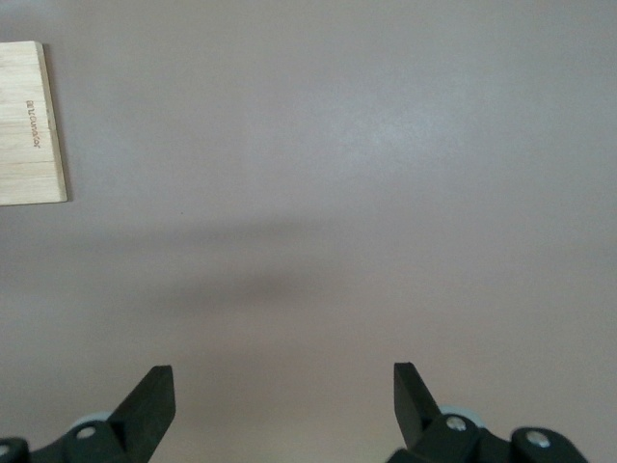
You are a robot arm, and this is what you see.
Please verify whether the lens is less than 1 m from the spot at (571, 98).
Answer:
yes
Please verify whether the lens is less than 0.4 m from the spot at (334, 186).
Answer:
no
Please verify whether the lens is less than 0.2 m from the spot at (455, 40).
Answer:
no
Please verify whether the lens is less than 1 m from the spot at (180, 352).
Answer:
yes
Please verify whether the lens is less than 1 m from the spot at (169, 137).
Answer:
yes
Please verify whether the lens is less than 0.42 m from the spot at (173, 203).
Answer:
no
